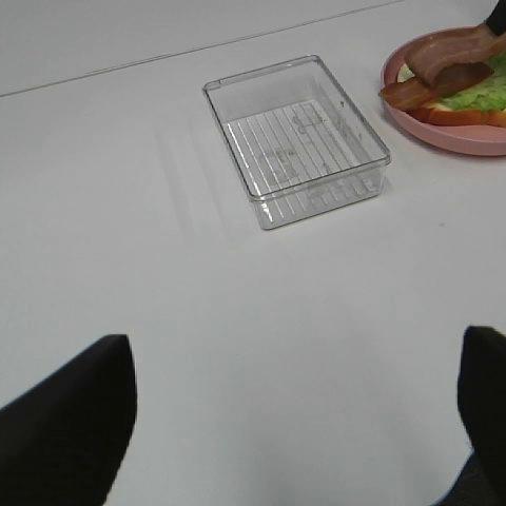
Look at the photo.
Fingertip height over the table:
24.3 centimeters
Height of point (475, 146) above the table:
1.9 centimeters
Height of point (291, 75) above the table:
3.4 centimeters
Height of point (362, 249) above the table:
0.0 centimeters
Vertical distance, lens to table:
35.4 centimeters
